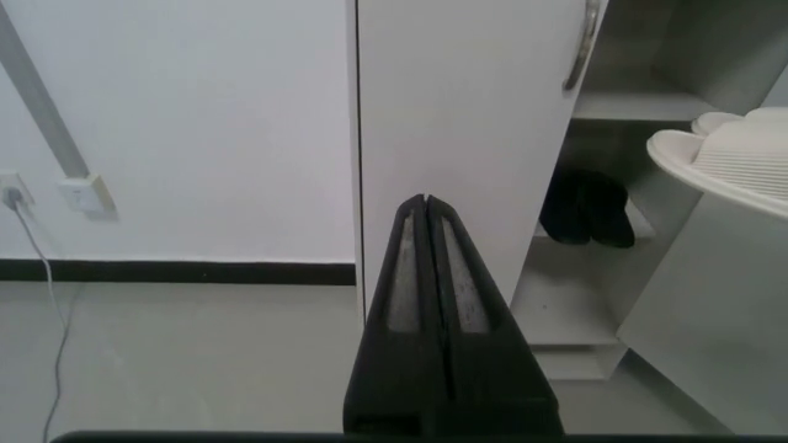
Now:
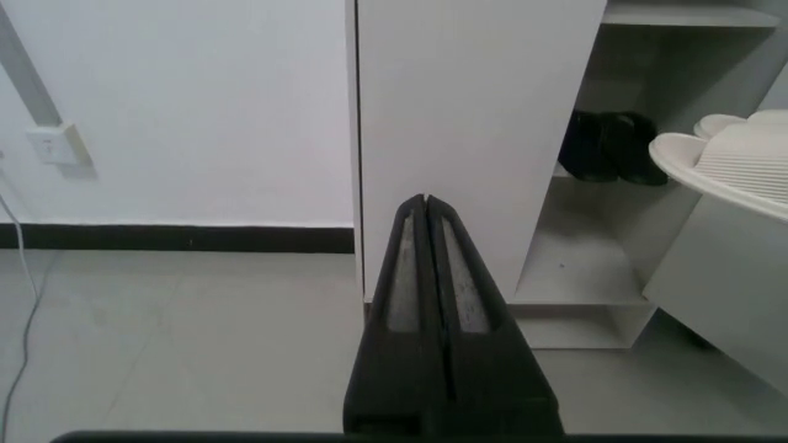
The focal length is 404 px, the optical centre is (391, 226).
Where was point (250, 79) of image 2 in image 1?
[261, 138]
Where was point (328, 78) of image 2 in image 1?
[332, 137]
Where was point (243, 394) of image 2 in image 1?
[256, 423]
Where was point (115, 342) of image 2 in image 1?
[138, 373]
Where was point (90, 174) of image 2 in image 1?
[113, 217]
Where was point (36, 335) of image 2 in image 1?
[66, 365]
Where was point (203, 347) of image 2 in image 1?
[219, 378]
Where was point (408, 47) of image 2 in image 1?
[403, 153]
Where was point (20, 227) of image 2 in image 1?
[47, 262]
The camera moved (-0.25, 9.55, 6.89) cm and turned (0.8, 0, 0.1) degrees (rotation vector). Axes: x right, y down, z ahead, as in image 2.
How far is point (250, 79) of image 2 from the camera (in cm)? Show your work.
In image 1: (261, 138)
Lens distortion: small
Corrected for the turn = (261, 138) rotated by (-0.8, 0, -0.1) degrees = (261, 144)
Parallax in y = 144 - 79 = 65 px
Pixels from centre = 144 - 226 = -82 px
Depth = (focal length * move down - pixels from centre * move ahead) / parallax = (404 * 9.55 - (-82) * 6.89) / 65 = (3858.2 - (-564.98)) / 65 = 4423.18 / 65 = 68.0 cm
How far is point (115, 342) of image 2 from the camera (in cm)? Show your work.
In image 1: (138, 373)
Lens distortion: small
Corrected for the turn = (138, 373) rotated by (-0.8, 0, -0.1) degrees = (137, 380)
Parallax in y = 380 - 342 = 38 px
Pixels from centre = 380 - 226 = 154 px
Depth = (focal length * move down - pixels from centre * move ahead) / parallax = (404 * 9.55 - 154 * 6.89) / 38 = (3858.2 - 1061.06) / 38 = 2797.14 / 38 = 73.6 cm
